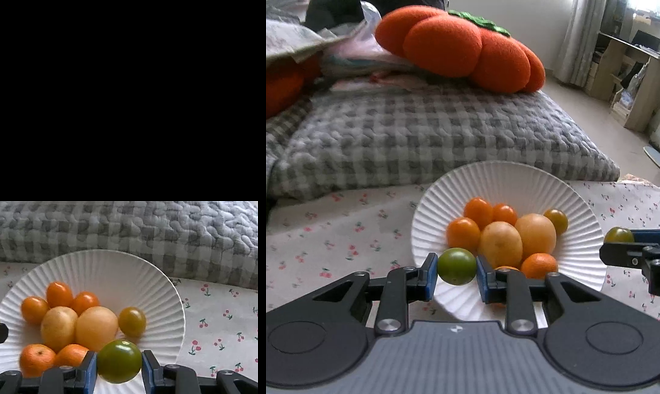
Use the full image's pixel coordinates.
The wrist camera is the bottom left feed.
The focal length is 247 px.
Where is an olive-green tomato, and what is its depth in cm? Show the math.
Location: (132, 322)
Edge pixels: (117, 320), (146, 325)
Span in the image = sqrt((146 - 117)^2 + (325 - 320)^2) = 29 px
Physical span: about 2.9 cm
Depth = focal length * physical span / span in the image = 247 * 2.9 / 29 = 24.7 cm
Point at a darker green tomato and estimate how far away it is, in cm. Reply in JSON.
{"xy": [119, 361], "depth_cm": 13.7}
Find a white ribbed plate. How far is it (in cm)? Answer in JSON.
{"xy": [121, 273], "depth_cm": 29.7}
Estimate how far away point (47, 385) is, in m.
0.080
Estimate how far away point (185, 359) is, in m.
0.258
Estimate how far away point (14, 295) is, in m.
0.287
